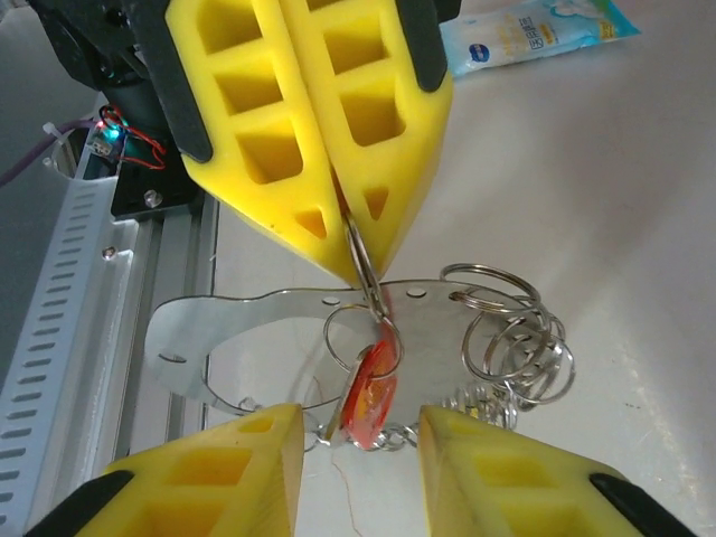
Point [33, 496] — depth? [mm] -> approx. 234 millimetres
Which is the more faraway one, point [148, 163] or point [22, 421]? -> point [148, 163]
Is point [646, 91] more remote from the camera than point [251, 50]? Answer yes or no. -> yes
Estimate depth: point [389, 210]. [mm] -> approx. 82 millimetres
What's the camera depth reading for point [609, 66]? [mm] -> approx. 366 millimetres
